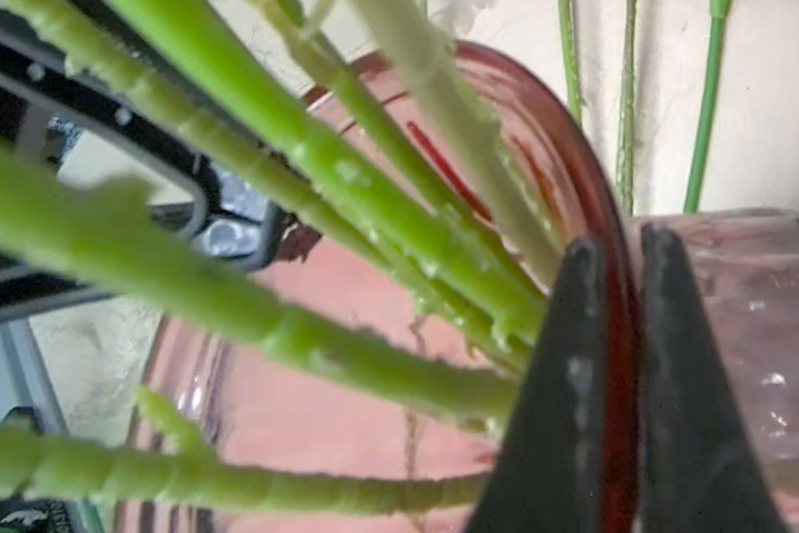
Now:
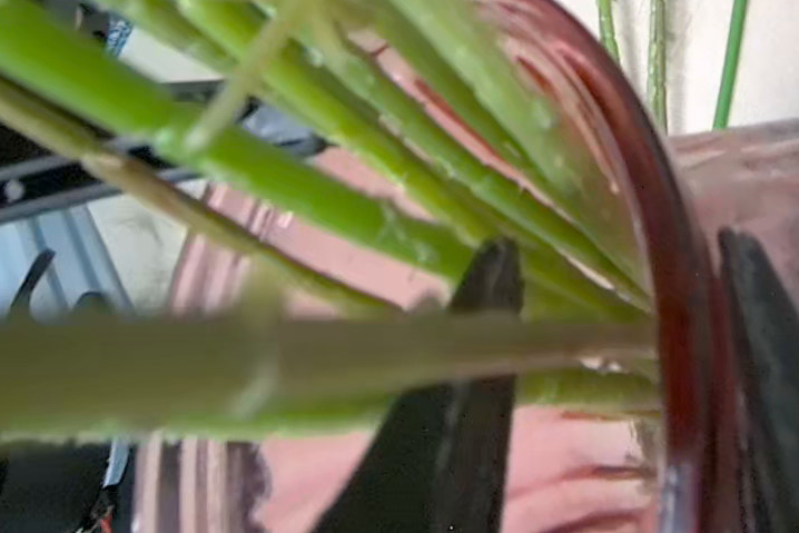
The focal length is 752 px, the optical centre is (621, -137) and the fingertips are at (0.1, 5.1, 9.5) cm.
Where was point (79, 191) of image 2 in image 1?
[45, 300]
